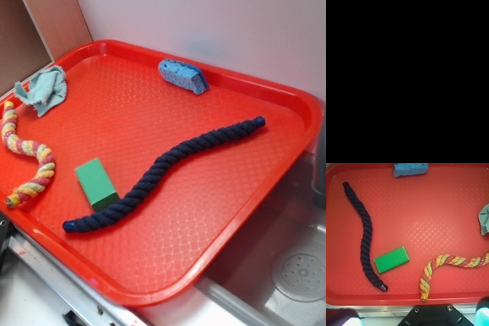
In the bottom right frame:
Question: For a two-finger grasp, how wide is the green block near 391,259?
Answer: Roughly 0.029 metres.

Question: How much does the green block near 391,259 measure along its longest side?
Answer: Somewhere around 0.061 metres.

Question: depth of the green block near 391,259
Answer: It's 0.269 metres away.

